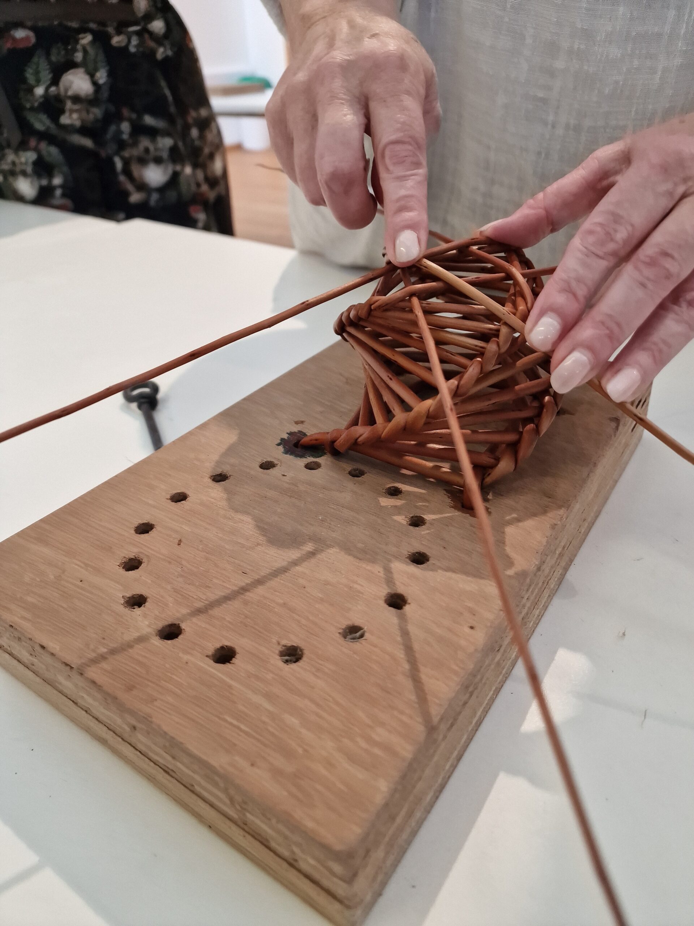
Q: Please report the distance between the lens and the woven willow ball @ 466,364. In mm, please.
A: I'd say 410 mm.
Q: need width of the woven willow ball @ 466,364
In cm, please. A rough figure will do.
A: Something like 11 cm.
